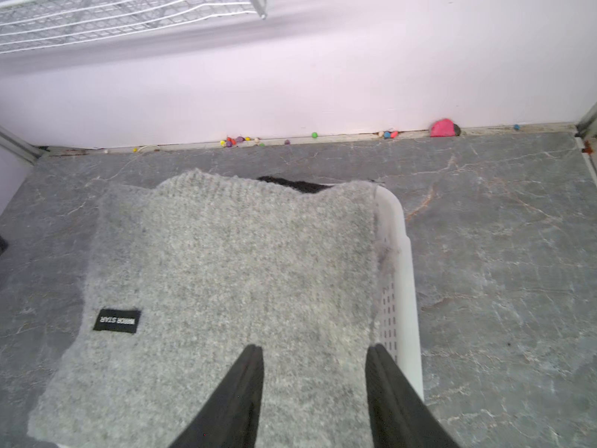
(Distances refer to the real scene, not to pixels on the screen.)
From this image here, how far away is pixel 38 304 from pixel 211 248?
431 mm

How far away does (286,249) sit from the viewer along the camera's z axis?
0.215 m

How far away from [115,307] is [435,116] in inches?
18.56

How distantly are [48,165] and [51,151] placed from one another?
0.145 ft

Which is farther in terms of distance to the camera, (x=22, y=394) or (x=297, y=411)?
(x=22, y=394)

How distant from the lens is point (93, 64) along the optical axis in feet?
1.380

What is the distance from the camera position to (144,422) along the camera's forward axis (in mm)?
197

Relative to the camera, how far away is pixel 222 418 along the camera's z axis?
0.061 meters

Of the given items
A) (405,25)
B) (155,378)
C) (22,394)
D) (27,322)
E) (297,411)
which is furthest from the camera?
(27,322)

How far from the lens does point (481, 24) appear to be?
267 millimetres

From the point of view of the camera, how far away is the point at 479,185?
36.7 centimetres

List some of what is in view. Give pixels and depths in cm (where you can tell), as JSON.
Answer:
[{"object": "flat scarf", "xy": [231, 251], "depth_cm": 22.8}, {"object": "slotted basket wall", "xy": [401, 251]}]

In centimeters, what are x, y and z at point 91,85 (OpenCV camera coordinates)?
(-36.7, -23.0, 45.8)

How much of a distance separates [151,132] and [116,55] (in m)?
0.153

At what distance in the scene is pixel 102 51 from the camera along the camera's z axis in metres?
0.400

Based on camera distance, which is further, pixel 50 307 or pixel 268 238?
pixel 50 307

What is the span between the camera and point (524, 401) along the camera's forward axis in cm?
26.1

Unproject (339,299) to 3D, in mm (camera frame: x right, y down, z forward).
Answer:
(32, 55, 196)
